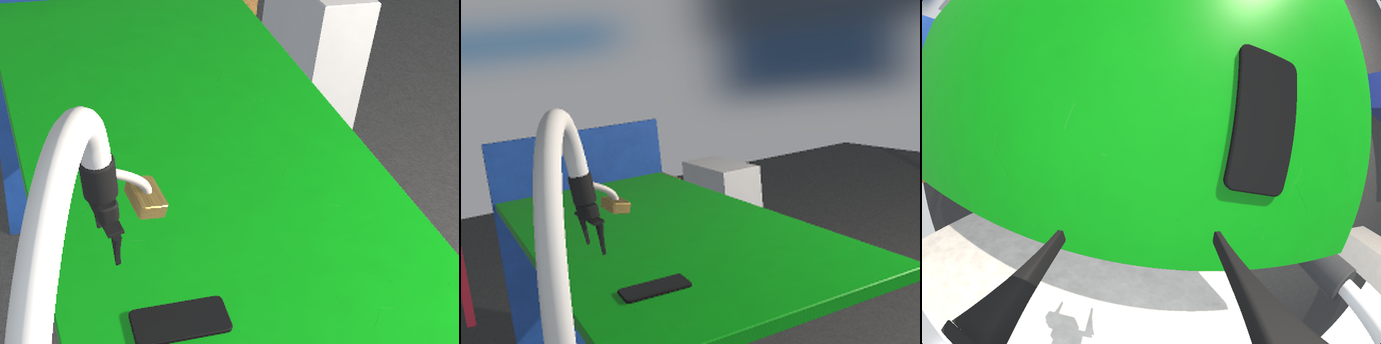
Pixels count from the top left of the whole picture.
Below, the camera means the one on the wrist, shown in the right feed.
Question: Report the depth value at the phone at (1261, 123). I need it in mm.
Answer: 136 mm.

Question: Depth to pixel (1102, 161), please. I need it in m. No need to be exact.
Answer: 0.16 m.

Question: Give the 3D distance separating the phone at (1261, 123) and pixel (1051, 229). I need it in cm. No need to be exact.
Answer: 25 cm.

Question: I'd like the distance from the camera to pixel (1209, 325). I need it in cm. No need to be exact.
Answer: 35 cm.

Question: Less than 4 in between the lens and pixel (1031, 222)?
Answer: No.

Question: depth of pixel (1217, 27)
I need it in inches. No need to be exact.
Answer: 5 in.

